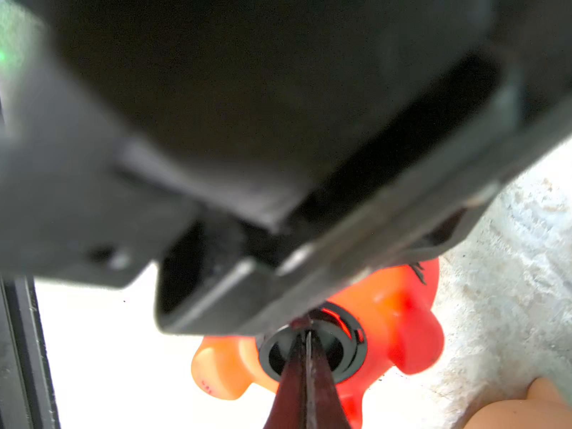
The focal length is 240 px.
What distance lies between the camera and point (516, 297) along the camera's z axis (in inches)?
7.46

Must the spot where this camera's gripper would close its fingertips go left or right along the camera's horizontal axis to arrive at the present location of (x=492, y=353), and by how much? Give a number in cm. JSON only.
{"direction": "right", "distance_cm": 17.2}

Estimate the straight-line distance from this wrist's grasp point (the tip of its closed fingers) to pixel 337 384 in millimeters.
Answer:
21

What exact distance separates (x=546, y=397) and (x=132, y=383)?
0.341 m

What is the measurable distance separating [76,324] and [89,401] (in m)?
0.064

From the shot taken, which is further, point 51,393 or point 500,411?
point 51,393

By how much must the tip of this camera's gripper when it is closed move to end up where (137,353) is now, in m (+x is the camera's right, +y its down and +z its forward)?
(-0.127, 0.055, 0.110)

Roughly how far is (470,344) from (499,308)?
0.038 metres

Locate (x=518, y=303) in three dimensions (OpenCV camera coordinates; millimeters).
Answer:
(195, 70, 190)

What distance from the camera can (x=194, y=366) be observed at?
0.096m

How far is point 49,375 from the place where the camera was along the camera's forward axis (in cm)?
21.1

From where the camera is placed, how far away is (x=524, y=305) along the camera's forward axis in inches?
7.50

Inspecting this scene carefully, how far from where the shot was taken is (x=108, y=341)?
0.205m

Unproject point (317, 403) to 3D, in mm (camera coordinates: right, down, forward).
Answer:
(9, 46, 62)

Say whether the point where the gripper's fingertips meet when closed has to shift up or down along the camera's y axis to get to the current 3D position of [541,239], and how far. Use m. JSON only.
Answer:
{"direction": "up", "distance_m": 0.030}

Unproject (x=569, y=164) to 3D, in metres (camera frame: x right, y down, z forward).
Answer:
(0.221, -0.036, 0.172)

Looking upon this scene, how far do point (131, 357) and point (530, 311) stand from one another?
335 mm

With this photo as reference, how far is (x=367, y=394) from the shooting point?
0.678 feet

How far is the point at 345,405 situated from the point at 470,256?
15.5 cm

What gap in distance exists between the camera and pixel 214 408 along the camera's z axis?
211mm

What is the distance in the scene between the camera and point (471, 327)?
195 mm

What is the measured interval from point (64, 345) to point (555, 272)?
0.404 m

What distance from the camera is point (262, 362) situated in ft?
0.306

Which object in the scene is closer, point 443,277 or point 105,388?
point 443,277
